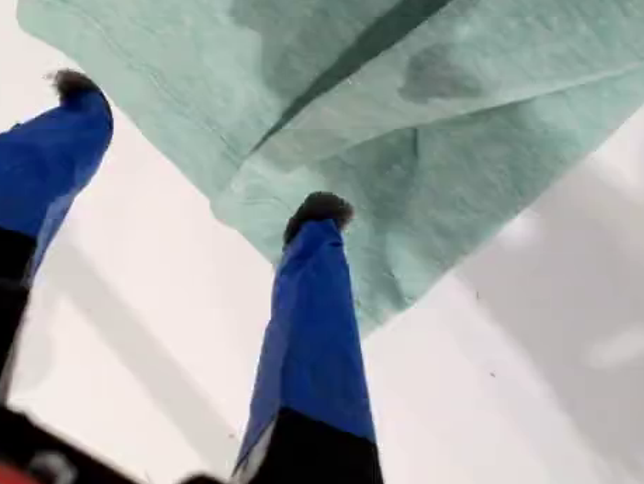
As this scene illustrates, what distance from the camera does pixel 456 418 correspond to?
0.24 meters

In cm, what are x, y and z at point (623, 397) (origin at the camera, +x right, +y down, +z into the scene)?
(8.8, 4.6, 20.6)

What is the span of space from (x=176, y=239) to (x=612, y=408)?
0.527ft

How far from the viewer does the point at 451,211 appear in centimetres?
20.0

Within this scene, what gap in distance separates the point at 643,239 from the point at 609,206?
0.039 feet

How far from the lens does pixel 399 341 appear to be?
0.23 metres

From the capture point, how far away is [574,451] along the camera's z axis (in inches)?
8.74

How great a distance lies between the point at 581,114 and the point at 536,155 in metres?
0.01

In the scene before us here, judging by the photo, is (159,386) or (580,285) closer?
(580,285)

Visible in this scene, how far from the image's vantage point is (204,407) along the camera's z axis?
0.982ft

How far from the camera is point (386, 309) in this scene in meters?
0.23

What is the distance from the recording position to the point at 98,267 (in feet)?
0.96

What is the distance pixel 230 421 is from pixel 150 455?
0.211 feet

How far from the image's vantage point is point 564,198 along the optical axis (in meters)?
0.19

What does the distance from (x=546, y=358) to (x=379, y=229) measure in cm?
6.4

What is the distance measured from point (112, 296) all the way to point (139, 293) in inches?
0.66

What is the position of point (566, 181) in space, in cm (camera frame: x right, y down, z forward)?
(6.5, -1.6, 18.9)

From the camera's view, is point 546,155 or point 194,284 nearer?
point 546,155

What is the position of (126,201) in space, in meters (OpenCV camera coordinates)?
(-0.077, -0.016, 0.268)

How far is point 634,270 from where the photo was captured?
19.0 cm

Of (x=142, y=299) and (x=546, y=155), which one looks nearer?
(x=546, y=155)
